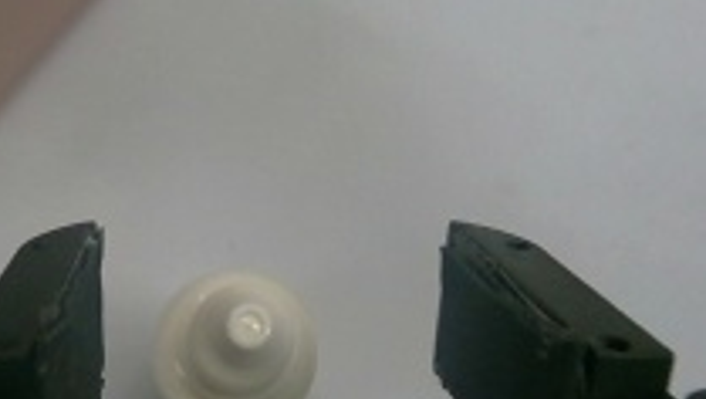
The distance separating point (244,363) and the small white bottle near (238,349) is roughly 0.3 centimetres.
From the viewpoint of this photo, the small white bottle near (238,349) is 16.6 centimetres away.
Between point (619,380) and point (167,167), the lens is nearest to point (619,380).
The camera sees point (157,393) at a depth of 17.4 centimetres.
